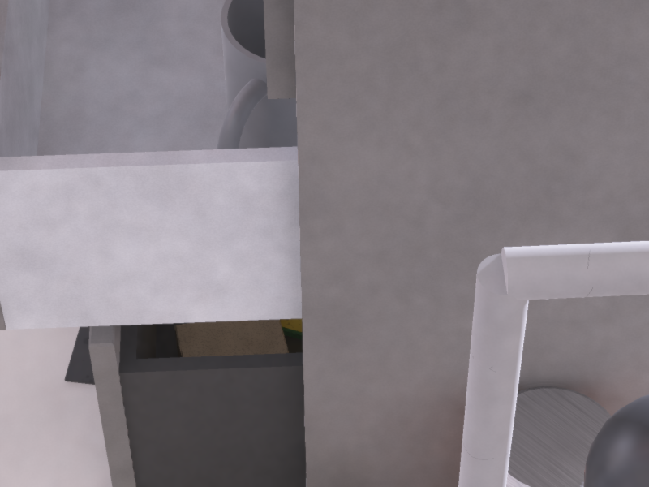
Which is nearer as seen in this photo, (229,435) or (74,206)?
(74,206)

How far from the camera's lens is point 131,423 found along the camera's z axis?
2.979 ft

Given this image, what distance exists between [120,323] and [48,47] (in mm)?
192

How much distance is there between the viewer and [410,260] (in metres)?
0.797

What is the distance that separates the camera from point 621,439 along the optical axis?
64.9cm

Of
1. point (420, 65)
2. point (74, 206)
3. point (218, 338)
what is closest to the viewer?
point (420, 65)

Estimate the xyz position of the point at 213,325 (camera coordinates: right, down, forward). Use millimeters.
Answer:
(-60, 45, 991)

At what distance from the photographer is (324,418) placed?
2.898 ft

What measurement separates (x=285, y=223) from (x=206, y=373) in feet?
0.373

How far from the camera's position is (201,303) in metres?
0.840

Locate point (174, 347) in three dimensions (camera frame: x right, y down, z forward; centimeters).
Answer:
(-8.4, 5.8, 101.7)

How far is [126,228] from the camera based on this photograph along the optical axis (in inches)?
31.45

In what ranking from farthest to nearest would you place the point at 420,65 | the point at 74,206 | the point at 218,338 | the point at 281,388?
the point at 218,338 → the point at 281,388 → the point at 74,206 → the point at 420,65

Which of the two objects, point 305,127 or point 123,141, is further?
point 123,141

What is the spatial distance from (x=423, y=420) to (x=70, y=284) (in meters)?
0.186

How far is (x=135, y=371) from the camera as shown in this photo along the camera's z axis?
877 millimetres

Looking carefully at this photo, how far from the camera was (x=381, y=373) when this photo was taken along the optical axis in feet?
2.816

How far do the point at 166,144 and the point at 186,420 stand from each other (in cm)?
13.9

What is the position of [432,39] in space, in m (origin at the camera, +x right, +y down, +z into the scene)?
(0.041, -0.078, 0.700)

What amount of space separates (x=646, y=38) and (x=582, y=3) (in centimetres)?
3.2

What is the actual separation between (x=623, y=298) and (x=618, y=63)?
0.480ft

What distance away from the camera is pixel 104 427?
90.6 centimetres
